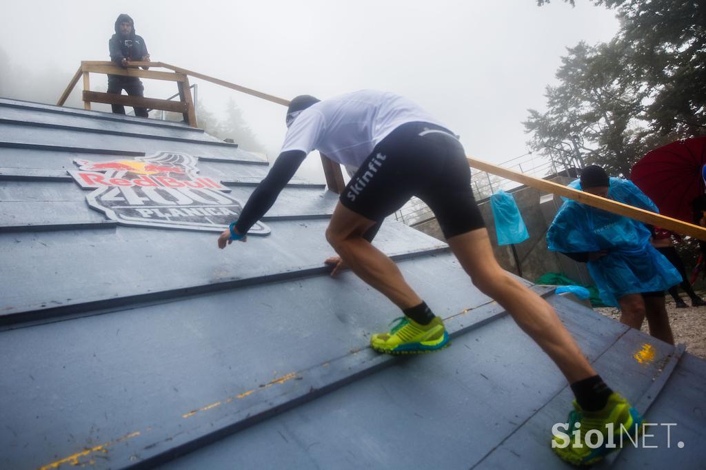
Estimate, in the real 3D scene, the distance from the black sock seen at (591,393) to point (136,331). Estimated: 116.1 cm.
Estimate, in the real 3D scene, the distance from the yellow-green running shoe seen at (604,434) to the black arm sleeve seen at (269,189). Estimated: 112.0 cm.
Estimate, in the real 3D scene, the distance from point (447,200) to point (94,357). Estimated: 100.0 cm.
